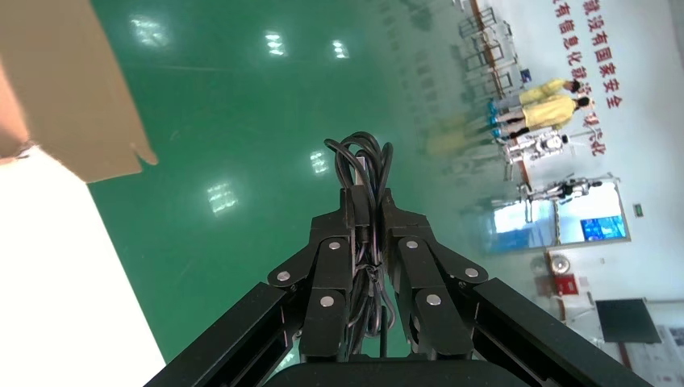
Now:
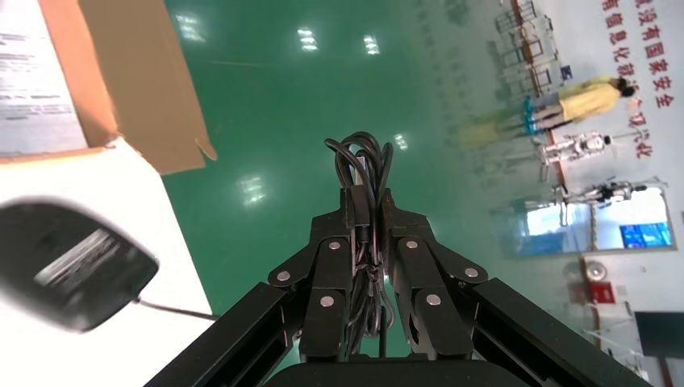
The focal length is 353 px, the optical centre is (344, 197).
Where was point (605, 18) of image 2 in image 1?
[558, 25]
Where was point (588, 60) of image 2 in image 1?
[545, 63]
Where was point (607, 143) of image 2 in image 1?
[565, 142]
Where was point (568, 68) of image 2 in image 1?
[527, 71]
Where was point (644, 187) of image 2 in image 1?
[600, 183]
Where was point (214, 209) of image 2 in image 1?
[153, 219]
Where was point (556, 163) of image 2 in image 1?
[520, 162]
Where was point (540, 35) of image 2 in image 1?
[500, 40]
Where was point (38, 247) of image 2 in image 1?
out of view
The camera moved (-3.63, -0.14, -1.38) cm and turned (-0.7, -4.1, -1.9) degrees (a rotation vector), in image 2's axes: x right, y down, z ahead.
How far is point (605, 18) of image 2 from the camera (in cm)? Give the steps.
Match in image 1: (558, 25)
Lens distortion: small
Without the rotation = (558, 25) rotated by (0.7, 4.1, 1.9) degrees = (602, 19)
Parallax in x = 602 - 605 = -3 px, too small to triangulate
Depth by eye ≈ 364.3 cm
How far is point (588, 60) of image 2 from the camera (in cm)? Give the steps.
Match in image 1: (545, 63)
Lens distortion: small
Without the rotation = (545, 63) rotated by (0.7, 4.1, 1.9) degrees = (586, 59)
Parallax in x = 586 - 588 = -2 px, too small to triangulate
Depth by eye ≈ 373.2 cm
